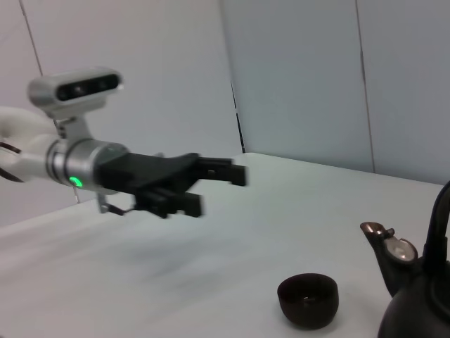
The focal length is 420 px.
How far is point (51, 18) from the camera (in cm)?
78.1
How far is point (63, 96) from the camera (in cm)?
42.2
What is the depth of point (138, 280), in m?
0.49
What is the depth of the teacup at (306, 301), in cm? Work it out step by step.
Actual size ≈ 4.8 cm
Edge pixels: (279, 301), (338, 301)
Size in pixels = 338 - 279 = 59 px
Distance from the camera = focal length · actual size / size in pixels = 420 · 4.8 / 59 = 34.2 cm
